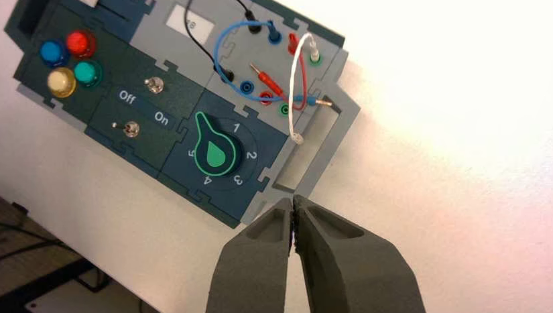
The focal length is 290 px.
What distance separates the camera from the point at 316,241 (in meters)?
0.096

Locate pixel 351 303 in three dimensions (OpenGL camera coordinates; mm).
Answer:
(18, -36, -70)

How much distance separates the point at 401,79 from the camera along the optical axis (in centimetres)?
35.1

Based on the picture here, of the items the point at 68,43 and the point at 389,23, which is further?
the point at 389,23

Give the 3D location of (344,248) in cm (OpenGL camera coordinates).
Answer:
(1.9, -2.7, -8.2)

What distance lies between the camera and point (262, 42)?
0.934ft

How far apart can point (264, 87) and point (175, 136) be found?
0.346 feet

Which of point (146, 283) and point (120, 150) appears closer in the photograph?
point (120, 150)

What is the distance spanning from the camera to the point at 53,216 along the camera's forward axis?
0.416 m

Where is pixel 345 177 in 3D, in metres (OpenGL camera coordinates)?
(0.088, -0.026, -0.363)

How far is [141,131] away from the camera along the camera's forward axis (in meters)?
0.301

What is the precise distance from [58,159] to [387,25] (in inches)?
19.27

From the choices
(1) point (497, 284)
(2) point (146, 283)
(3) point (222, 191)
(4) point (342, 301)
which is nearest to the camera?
(4) point (342, 301)

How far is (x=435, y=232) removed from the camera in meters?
0.350

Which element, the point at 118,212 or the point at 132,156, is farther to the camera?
the point at 118,212

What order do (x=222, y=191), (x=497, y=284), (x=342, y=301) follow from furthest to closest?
(x=497, y=284), (x=222, y=191), (x=342, y=301)

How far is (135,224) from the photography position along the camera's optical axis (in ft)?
1.309

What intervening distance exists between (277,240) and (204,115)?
8.29 inches

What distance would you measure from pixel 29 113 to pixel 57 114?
0.507 feet

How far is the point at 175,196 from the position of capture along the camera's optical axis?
391mm

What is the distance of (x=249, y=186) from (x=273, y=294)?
0.220m

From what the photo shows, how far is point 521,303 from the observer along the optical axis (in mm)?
339

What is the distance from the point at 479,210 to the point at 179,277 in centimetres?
39.7
